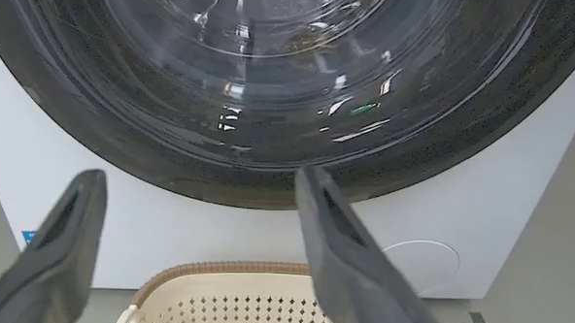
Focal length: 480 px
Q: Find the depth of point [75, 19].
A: 36.9 cm
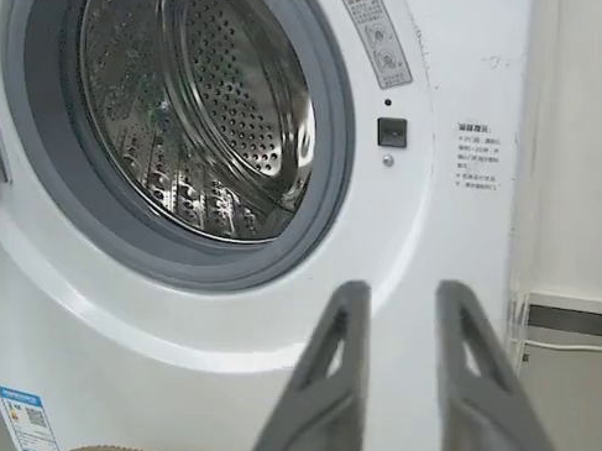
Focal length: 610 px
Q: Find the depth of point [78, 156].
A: 64.5 cm
